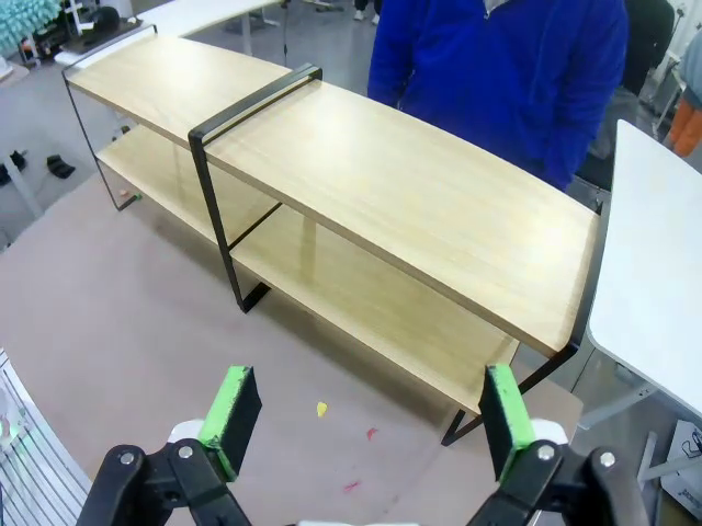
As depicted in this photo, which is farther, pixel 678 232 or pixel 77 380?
pixel 678 232

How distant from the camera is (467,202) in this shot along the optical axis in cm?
36.9

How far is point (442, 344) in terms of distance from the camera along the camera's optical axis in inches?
18.64

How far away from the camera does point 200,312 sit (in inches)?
25.75

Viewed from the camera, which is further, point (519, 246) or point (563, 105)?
point (563, 105)

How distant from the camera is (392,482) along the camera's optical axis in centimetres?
51.8

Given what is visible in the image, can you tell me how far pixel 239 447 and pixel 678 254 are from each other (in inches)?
48.73

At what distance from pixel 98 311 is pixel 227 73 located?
1.592ft

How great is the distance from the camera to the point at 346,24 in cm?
328.6

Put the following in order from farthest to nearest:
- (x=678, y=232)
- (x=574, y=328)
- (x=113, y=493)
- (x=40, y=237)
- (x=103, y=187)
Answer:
(x=678, y=232)
(x=103, y=187)
(x=40, y=237)
(x=574, y=328)
(x=113, y=493)

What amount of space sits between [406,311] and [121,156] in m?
0.596

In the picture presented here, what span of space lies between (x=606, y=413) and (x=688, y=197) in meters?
0.835

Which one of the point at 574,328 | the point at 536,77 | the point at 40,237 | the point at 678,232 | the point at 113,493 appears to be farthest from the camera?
the point at 678,232

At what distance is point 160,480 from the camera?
84mm

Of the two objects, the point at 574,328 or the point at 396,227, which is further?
the point at 396,227

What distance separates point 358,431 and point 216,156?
428 mm

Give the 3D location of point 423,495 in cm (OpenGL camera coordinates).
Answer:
(10.5, -32.8, -50.7)

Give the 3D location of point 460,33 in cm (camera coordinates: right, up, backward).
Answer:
(17.2, 37.6, -53.3)

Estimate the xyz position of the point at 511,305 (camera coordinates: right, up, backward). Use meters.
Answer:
(0.130, -0.028, -0.304)

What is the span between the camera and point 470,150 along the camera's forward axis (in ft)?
1.373

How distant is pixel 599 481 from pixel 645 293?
3.183ft

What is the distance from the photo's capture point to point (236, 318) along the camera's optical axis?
25.75 inches

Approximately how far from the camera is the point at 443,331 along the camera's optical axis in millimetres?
485
